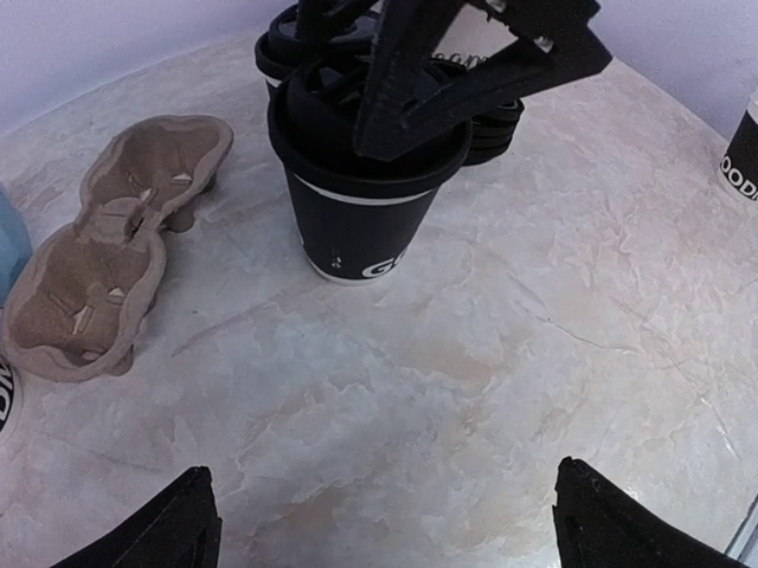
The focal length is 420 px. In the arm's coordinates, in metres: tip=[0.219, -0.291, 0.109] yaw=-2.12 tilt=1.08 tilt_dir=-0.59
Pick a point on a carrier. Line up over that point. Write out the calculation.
Carrier: at (114, 249)
Where the gripper would land: (370, 518)
Error right in the picture ≈ -0.155 m
Error up in the picture ≈ 0.130 m
Picture right, in the arm's axes = (cos(yaw), sin(yaw)) = (cos(-2.12), sin(-2.12)) = (-0.522, -0.853)
Picture up, in the arm's axes = (-sin(yaw), cos(yaw)) = (0.853, -0.522)
Move = error right × picture right + error up × picture up = -0.155 × (-0.522, -0.853) + 0.130 × (0.853, -0.522) = (0.192, 0.064) m
New position = tip + move = (0.219, -0.291) + (0.192, 0.064) = (0.411, -0.227) m
Distance to move = √(0.192² + 0.064²) = 0.202 m
Lined up before the move (within 0.02 m)? 0.202 ≥ 0.02, so no
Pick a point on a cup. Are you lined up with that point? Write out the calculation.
Cup: at (357, 207)
Where the gripper would land: (370, 518)
Error right in the picture ≈ -0.009 m
Error up in the picture ≈ 0.110 m
Picture right, in the arm's axes = (cos(yaw), sin(yaw)) = (cos(-2.12), sin(-2.12)) = (-0.522, -0.853)
Picture up, in the arm's axes = (-sin(yaw), cos(yaw)) = (0.853, -0.522)
Move = error right × picture right + error up × picture up = -0.009 × (-0.522, -0.853) + 0.110 × (0.853, -0.522) = (0.099, -0.050) m
New position = tip + move = (0.219, -0.291) + (0.099, -0.050) = (0.318, -0.341) m
Distance to move = √(0.099² + (-0.050)²) = 0.111 m
Lined up (within 0.02 m)? 0.111 ≥ 0.02, so no
